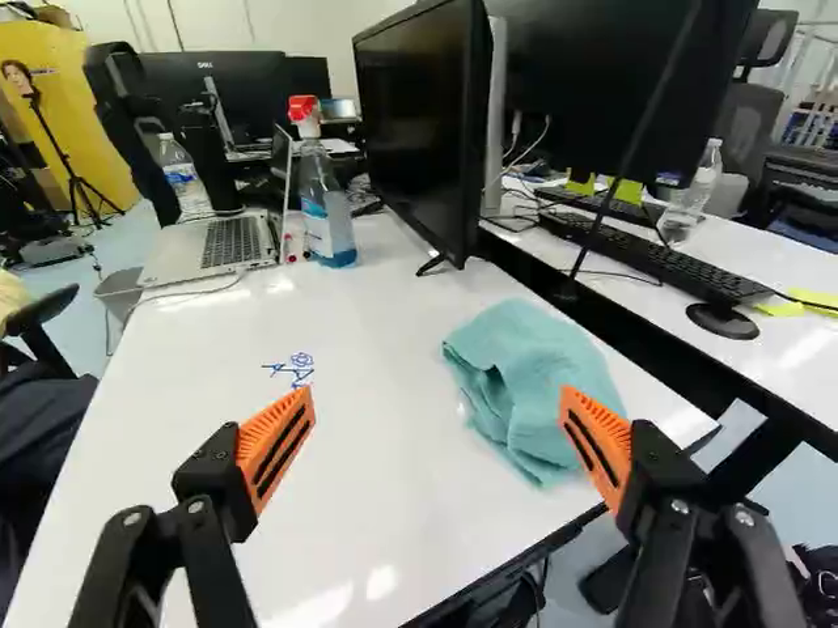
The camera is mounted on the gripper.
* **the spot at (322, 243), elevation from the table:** 4.5cm
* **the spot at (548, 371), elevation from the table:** 6.0cm
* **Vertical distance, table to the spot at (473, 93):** 26.6cm
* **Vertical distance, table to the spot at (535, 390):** 5.0cm
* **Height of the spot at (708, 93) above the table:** 27.1cm
